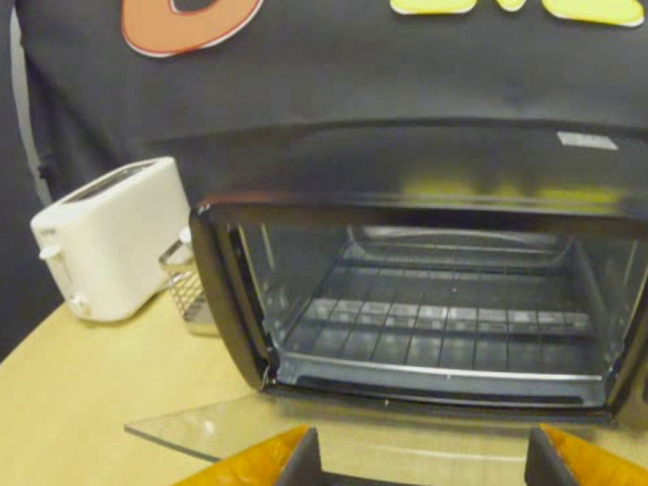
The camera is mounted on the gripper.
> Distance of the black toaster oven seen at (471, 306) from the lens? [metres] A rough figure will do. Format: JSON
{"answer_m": 0.36}
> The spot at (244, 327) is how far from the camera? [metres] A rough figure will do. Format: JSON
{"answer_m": 0.30}
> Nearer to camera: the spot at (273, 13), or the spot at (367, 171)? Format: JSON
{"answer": "spot at (367, 171)"}
